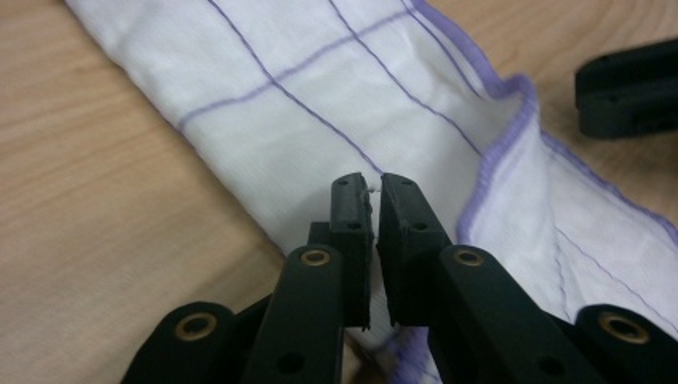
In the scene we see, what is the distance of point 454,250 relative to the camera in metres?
0.072

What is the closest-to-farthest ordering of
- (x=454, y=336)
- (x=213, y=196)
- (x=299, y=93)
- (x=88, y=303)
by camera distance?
(x=454, y=336) < (x=88, y=303) < (x=213, y=196) < (x=299, y=93)

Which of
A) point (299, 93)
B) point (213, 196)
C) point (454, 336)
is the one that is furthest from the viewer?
point (299, 93)

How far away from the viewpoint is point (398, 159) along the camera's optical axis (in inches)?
4.82

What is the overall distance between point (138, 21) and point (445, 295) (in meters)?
0.150

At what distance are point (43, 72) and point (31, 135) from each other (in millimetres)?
29

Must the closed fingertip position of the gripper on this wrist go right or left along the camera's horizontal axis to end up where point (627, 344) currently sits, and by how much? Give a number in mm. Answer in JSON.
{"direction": "right", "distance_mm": 34}

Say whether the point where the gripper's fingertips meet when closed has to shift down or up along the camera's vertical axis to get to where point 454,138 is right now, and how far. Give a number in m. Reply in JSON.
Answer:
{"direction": "up", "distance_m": 0.028}

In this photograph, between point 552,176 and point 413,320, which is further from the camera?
point 552,176

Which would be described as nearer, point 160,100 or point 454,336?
point 454,336

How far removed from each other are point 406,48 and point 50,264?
0.166 metres

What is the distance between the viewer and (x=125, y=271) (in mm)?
102

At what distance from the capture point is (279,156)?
0.374ft

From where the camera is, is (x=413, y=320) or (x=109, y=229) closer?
(x=413, y=320)

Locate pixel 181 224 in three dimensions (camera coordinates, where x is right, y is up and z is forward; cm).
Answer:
(-5.1, -1.0, 11.2)

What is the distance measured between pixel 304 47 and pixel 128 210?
0.099 metres

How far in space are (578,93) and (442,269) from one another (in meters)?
0.138

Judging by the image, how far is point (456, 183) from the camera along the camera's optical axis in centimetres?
12.3

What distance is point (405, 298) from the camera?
76mm

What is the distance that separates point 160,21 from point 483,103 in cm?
14.4

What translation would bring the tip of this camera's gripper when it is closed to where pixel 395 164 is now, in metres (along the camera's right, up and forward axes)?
(0.010, 0.017, 0.007)

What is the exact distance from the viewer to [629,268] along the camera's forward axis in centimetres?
13.8

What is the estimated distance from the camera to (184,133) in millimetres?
125

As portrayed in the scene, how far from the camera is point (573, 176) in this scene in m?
0.157

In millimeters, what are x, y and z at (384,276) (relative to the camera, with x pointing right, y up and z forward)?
(12, -21, 88)

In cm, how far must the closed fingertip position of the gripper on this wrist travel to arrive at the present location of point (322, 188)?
1.8

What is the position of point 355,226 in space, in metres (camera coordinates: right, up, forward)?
(0.004, -0.008, 0.081)
